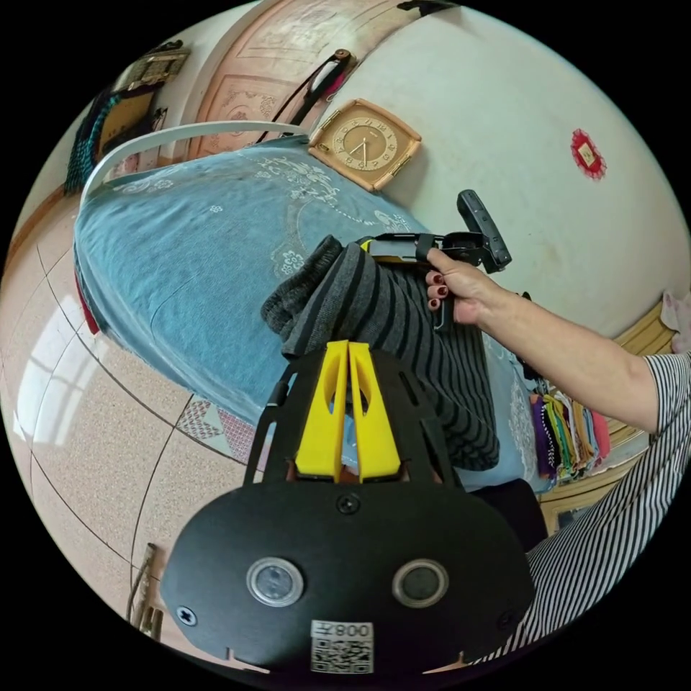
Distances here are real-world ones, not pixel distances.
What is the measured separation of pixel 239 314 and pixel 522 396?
45.42 inches

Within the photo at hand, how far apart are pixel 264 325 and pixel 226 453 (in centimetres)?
63.3

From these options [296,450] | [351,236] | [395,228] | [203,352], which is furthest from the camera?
[395,228]

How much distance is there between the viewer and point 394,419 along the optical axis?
7.7cm

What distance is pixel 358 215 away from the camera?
529 mm

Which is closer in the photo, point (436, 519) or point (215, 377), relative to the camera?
point (436, 519)

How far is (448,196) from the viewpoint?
29.36 inches

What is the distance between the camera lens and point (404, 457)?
6.4cm

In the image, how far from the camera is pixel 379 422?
7.6cm

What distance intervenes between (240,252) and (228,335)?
0.140 m

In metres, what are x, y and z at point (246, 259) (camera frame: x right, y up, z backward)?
(-0.152, 0.137, -0.260)

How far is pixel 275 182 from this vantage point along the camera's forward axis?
0.387m

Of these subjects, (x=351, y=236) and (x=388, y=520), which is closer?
(x=388, y=520)

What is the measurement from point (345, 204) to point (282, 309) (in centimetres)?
50.8

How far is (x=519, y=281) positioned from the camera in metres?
0.963

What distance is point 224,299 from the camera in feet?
0.729

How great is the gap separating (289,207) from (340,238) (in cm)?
13.6

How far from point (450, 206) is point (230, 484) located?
1.536 metres

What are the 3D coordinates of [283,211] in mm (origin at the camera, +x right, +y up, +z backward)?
(-138, 295, -353)

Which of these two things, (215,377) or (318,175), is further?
(318,175)

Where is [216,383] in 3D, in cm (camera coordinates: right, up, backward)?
(-16.4, -3.9, -21.8)

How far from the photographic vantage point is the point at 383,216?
64.1 cm

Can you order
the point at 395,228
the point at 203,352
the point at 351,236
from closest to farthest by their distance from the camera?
the point at 203,352 < the point at 351,236 < the point at 395,228
